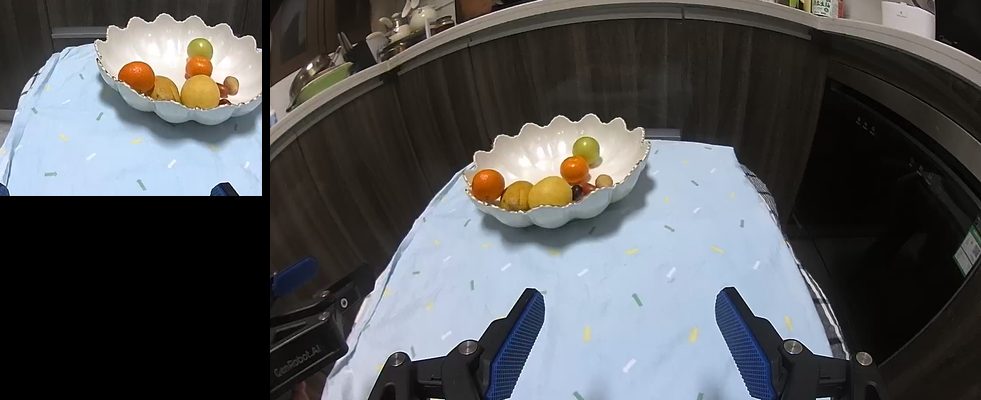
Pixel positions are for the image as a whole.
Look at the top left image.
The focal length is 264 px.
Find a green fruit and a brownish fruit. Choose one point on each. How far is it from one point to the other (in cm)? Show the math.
Green fruit: at (199, 47), depth ≈ 43.0 cm
Brownish fruit: at (164, 88), depth ≈ 34.2 cm
Gap in the image plane ≈ 11.6 cm
Depth gap = 43.0 - 34.2 = 8.8 cm
Total distance = sqrt(gap in the image plane^2 + depth gap^2) = sqrt(11.6^2 + 8.8^2) = 14.6 cm
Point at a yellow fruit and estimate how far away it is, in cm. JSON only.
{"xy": [199, 90], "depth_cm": 32.2}
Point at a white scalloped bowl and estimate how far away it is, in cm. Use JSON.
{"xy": [156, 43], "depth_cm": 48.4}
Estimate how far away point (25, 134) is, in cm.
34.1
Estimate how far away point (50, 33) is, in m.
0.788
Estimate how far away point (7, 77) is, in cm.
92.1
